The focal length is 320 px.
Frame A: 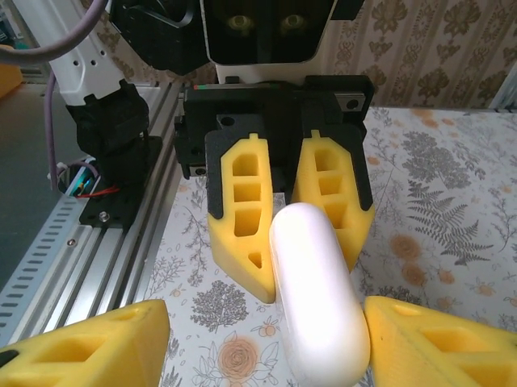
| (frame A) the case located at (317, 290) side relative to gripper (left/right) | Right |
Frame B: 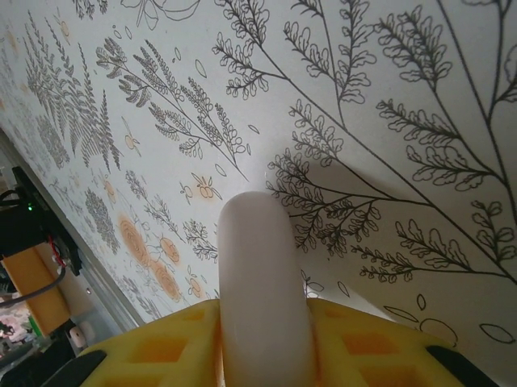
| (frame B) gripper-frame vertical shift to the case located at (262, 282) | Up 0.8 inches |
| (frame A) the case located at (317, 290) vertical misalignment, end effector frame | Up 0.3 inches |
